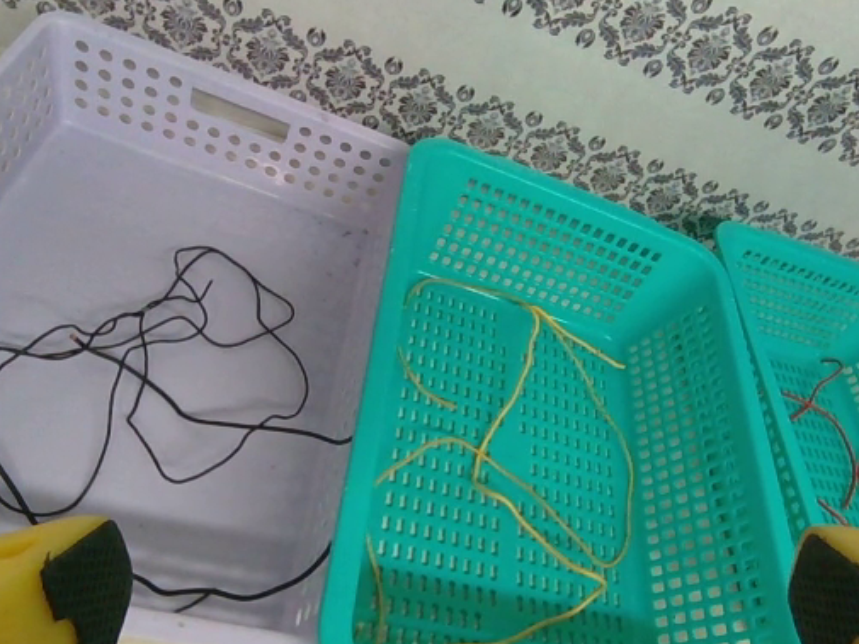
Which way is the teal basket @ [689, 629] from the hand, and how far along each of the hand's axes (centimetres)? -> Right 14.1cm / down 27.7cm / forward 20.8cm.
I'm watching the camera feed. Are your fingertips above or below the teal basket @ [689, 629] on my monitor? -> Above.
